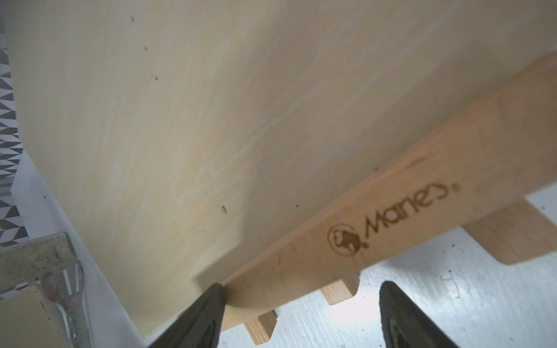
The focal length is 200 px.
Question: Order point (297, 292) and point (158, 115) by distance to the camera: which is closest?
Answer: Point (297, 292).

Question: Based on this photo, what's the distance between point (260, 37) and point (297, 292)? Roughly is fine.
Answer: 103 mm.

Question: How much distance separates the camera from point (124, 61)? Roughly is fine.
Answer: 121 mm.

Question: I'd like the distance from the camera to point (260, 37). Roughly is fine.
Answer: 85 mm.

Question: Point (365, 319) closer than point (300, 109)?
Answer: No.

